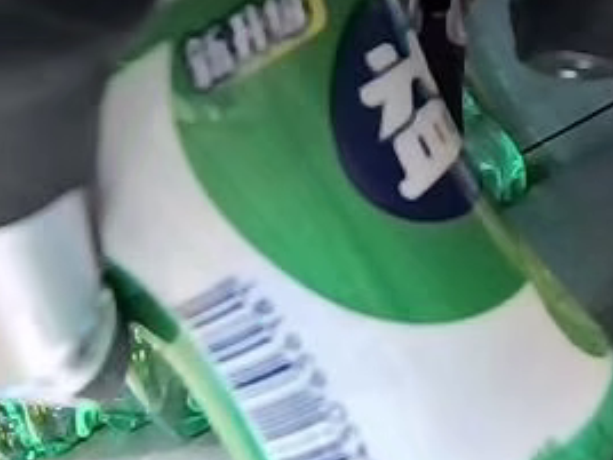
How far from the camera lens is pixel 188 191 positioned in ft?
0.276

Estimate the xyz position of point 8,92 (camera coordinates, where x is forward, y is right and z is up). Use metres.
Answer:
(0.064, -0.025, 0.012)

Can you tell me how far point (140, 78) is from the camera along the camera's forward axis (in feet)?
0.265

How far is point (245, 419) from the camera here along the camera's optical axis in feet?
0.300

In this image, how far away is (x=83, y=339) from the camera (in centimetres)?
8.9

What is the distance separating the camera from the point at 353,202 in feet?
0.279

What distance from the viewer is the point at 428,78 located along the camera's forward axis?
0.092 metres

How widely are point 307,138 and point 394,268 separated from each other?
0.061 feet

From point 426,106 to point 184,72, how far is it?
3.0cm

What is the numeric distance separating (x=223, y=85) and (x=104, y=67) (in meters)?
0.016

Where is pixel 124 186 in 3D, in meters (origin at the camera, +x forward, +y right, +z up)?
(0.084, -0.020, 0.005)

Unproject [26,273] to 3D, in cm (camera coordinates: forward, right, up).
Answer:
(8.0, -2.9, -0.4)

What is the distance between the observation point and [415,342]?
0.087m

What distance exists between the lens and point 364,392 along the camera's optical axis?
8.8cm

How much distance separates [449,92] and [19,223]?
0.090 meters

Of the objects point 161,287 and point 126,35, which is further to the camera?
point 161,287

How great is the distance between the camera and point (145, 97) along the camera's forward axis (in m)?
0.082

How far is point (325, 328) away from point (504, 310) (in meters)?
0.023
